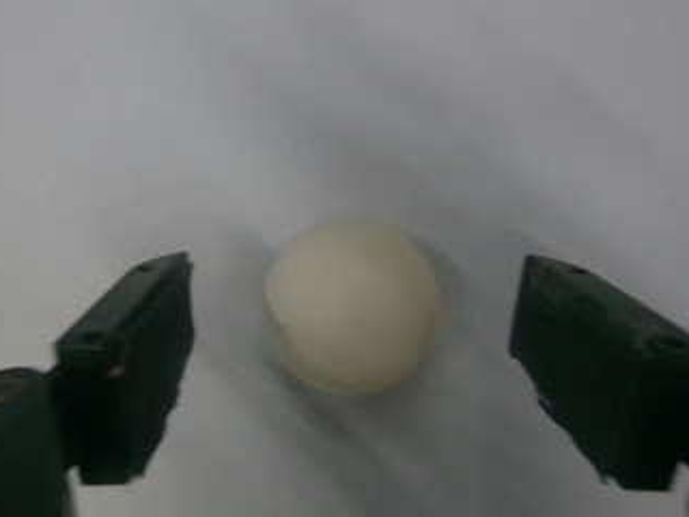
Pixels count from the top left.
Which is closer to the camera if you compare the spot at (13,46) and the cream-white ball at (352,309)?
The cream-white ball at (352,309).
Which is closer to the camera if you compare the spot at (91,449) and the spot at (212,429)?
The spot at (91,449).
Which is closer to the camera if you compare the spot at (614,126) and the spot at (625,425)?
The spot at (625,425).
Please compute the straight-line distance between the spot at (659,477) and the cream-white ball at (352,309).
54 millimeters.
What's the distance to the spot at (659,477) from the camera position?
71 millimeters.
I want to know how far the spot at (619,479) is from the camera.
71 millimeters.
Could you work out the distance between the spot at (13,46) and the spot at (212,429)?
134 millimeters.
